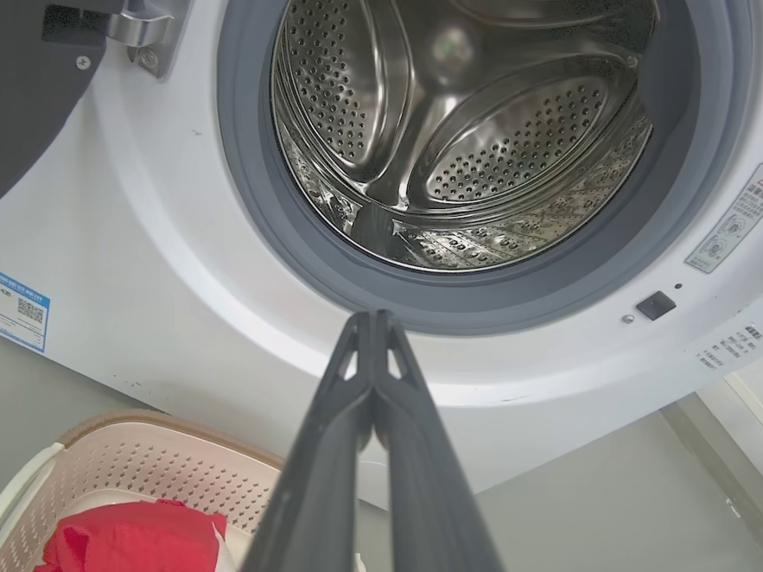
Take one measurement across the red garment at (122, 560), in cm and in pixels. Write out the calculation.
Actual size ≈ 14.6 cm
Opposite edges: (44, 560), (222, 560)
Size in pixels = 222 - 44 = 178 px
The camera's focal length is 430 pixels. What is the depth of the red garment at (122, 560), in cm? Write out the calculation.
Distance from the camera = focal length · actual size / size in pixels = 430 · 14.6 / 178 = 35.3 cm
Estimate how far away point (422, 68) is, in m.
0.600
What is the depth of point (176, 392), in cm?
48.8
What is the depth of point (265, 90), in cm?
30.5
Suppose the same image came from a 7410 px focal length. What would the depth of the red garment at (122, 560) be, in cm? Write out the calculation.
Distance from the camera = focal length · actual size / size in pixels = 7410 · 14.6 / 178 = 607.8 cm
